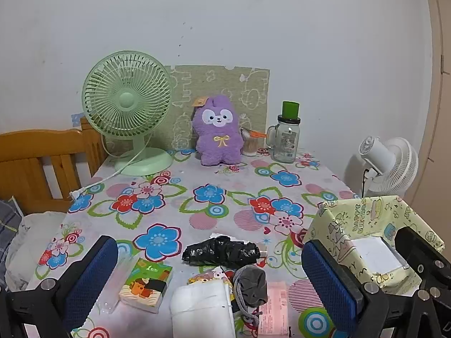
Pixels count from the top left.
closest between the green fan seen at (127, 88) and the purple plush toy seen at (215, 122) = The green fan.
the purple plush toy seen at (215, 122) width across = 123 mm.
